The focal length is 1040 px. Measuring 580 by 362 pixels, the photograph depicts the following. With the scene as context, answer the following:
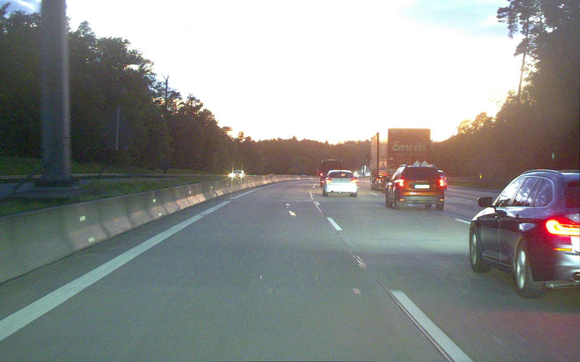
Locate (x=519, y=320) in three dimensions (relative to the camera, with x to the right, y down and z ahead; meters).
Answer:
(2.20, 1.36, 9.87)

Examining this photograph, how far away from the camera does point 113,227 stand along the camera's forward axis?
2084cm

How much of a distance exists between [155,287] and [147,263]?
9.85 ft

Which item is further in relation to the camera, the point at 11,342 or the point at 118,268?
the point at 118,268

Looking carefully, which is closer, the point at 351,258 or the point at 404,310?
the point at 404,310

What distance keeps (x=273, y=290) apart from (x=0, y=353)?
453 centimetres

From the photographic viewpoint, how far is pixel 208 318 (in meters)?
9.81

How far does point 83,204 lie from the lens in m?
18.6

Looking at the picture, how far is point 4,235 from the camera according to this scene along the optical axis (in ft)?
43.8

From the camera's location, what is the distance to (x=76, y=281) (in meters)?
12.6

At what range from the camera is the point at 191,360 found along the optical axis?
7618mm

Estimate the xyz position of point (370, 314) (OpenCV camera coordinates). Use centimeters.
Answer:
(81, 133, 1011)

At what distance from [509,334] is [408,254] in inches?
307

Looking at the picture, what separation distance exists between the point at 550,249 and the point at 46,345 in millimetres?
5357

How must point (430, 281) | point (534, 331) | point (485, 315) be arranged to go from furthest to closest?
1. point (430, 281)
2. point (485, 315)
3. point (534, 331)

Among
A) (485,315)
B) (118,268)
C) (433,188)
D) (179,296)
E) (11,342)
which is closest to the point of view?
(11,342)

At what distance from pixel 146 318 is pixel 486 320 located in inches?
127

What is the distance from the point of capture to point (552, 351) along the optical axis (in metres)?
8.25

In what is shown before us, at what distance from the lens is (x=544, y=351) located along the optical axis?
822cm

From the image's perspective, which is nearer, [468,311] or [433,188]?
[468,311]

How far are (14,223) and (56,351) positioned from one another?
20.3 ft

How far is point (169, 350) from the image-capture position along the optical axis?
806 cm

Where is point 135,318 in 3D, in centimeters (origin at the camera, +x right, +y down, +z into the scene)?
(-145, 133, 982)
